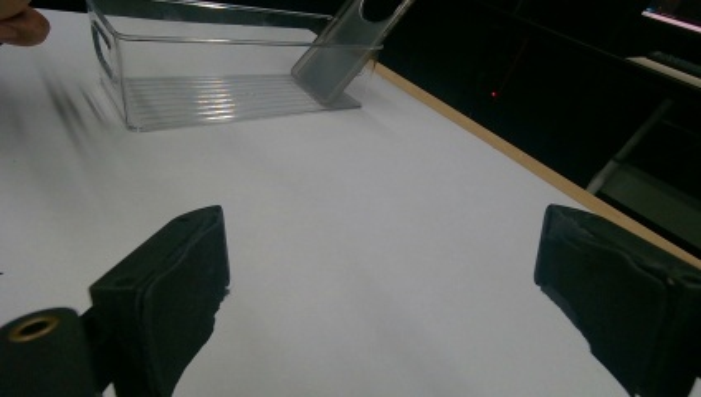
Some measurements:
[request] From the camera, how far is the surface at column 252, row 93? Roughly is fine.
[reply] roughly 36 cm
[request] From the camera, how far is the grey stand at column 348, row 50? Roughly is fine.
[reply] roughly 38 cm
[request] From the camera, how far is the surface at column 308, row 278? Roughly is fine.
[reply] roughly 21 cm
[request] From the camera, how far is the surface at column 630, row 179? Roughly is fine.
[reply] roughly 140 cm
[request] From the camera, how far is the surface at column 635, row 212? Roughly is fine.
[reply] roughly 144 cm
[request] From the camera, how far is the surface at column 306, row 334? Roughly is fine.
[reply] roughly 19 cm
